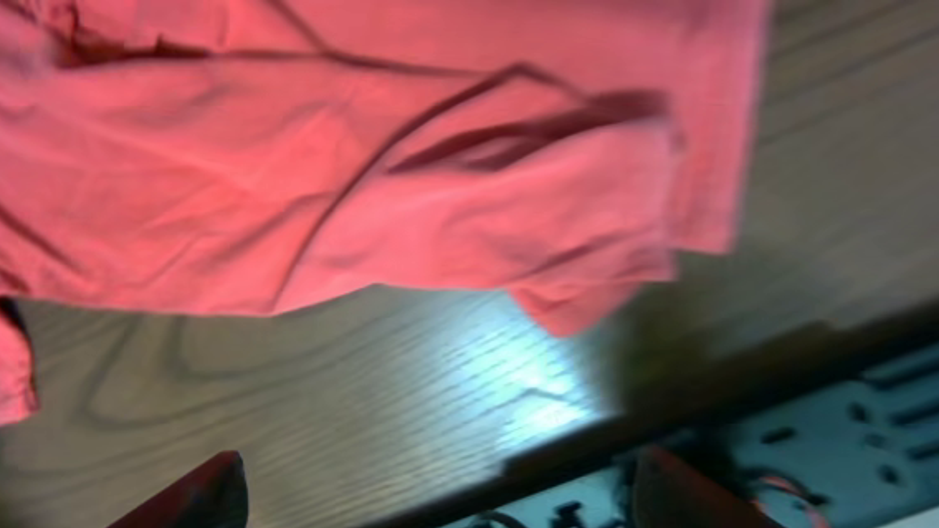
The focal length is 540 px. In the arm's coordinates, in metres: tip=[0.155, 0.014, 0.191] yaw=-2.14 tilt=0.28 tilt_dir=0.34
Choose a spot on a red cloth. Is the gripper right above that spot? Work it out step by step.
Red cloth: at (194, 156)
Going straight down, the gripper lands at: (518, 275)
Gap right in the image ~ -0.193 m
Gap up in the image ~ 0.055 m
Image right, in the arm's axes = (cos(yaw), sin(yaw)) = (cos(-2.14), sin(-2.14)) = (-0.539, -0.842)
Image up, in the arm's axes = (-sin(yaw), cos(yaw)) = (0.842, -0.539)
Move = gap right * image right + gap up * image up = -0.193 * (-0.539, -0.842) + 0.055 * (0.842, -0.539) = (0.150, 0.133) m
Target = tip + move = (0.155, 0.014) + (0.150, 0.133) = (0.305, 0.147) m
Distance to move = sqrt(0.150**2 + 0.133**2) = 0.200 m
Lined up (within 0.02 m)? 0.200 >= 0.02, so no
